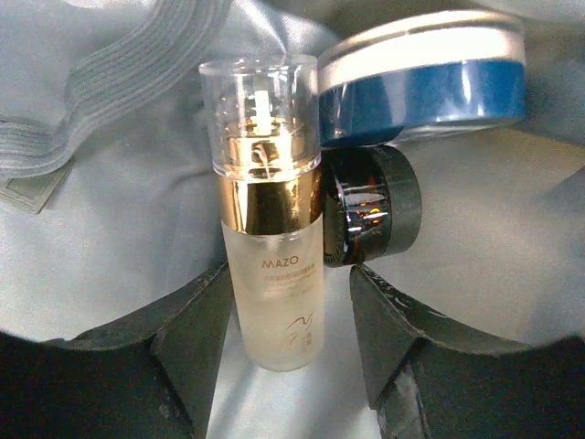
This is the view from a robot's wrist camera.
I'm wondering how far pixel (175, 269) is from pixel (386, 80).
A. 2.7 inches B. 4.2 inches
B
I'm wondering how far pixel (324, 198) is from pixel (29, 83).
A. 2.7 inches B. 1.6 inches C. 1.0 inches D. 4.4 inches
D
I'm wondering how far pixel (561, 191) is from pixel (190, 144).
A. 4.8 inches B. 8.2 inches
A
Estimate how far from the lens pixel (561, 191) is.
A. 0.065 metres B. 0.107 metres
B
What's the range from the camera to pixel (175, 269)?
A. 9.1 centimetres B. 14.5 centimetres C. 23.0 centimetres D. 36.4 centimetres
B
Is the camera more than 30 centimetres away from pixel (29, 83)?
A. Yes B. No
B
